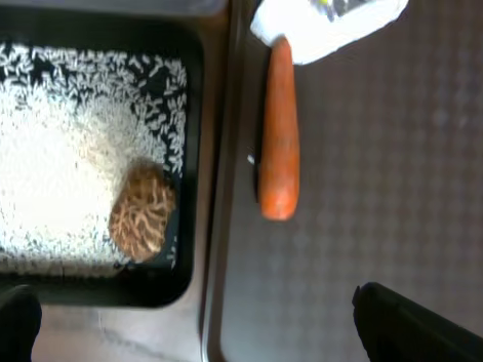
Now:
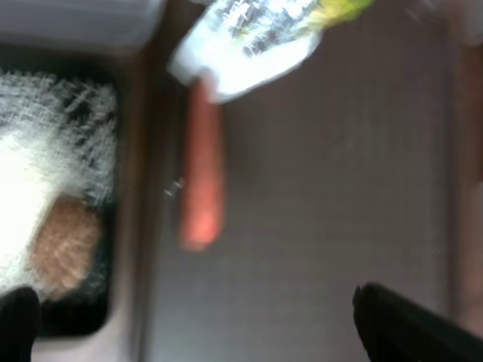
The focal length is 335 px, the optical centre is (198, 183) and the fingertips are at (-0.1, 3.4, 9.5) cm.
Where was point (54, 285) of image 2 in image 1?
[131, 257]
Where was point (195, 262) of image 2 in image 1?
[271, 237]
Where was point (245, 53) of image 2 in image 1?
[326, 16]
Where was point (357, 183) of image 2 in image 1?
[453, 158]
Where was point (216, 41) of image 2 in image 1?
[295, 4]
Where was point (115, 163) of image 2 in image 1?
[185, 139]
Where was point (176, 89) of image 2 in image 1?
[253, 58]
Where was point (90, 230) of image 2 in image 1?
[164, 203]
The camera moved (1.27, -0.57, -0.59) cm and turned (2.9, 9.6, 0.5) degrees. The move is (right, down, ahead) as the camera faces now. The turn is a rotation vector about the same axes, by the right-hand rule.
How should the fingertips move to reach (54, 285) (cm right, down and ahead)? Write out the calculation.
Match in image 1: (131, 257)
Lens distortion: small, but the parallax is too slight for a reliable depth
Estimated depth ≈ 22.4 cm
Right of the camera = (x - centre x) * depth / focal length = (54 - 198) * 22.4 / 335 = -9.6 cm
Down from the camera = (y - centre y) * depth / focal length = (285 - 183) * 22.4 / 335 = 6.8 cm
Offset = (right, down, depth) - fingertips = (-9.6, 6.8, 22.4) - (-0.1, 3.4, 9.5) = (-9.5, 3.4, 12.9) cm
If I closed now, would that point be between the fingertips? no
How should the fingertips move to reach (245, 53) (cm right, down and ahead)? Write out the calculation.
Match in image 1: (326, 16)
Lens distortion: small
Corrected for the turn = (326, 16) rotated by (-2.9, -9.6, -0.5) degrees = (262, 43)
Parallax in x = 262 - 245 = 17 px
Pixels from centre = 262 - 198 = 64 px
Depth = (focal length * move right - pixels from centre * move ahead) / parallax = (335 * 1.27 - 64 * (-0.59)) / 17 = (425.45 - (-37.76)) / 17 = 463.21 / 17 = 27.2 cm
Right of the camera = (x - centre x) * depth / focal length = (245 - 198) * 27.2 / 335 = 3.8 cm
Down from the camera = (y - centre y) * depth / focal length = (53 - 183) * 27.2 / 335 = -10.6 cm
Offset = (right, down, depth) - fingertips = (3.8, -10.6, 27.2) - (-0.1, 3.4, 9.5) = (3.9, -14.0, 17.7) cm
If I closed now, would that point be between the fingertips? no
